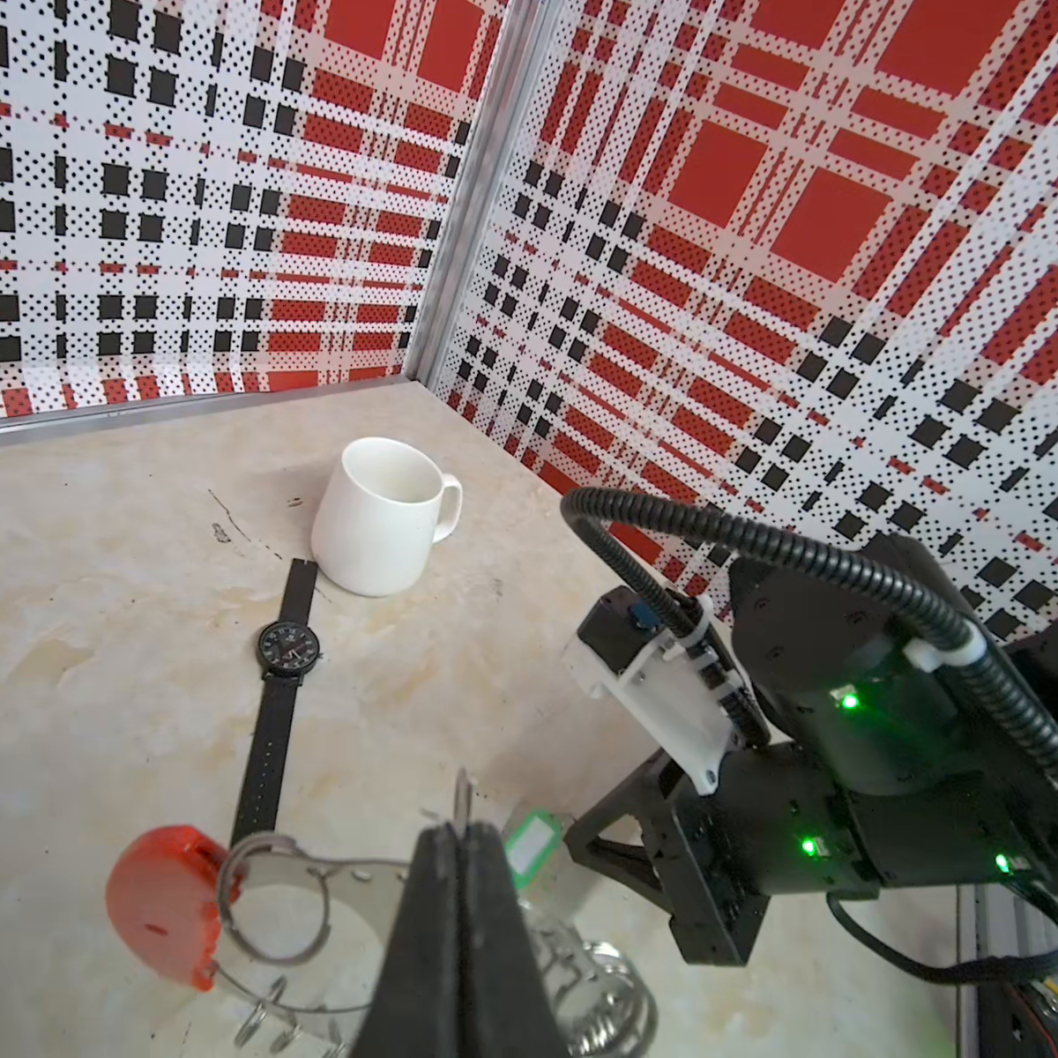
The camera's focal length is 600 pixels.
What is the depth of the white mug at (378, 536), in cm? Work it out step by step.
True span ≈ 11.6 cm
Endpoints: (356, 592), (415, 449)
Span in the image = √((415 - 356)² + (592 - 449)²) = 155 px
Distance = focal length × true span / span in the image = 600 × 11.6 / 155 = 44.9 cm
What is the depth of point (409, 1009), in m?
0.062
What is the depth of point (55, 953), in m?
0.248
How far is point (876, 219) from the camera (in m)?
0.509
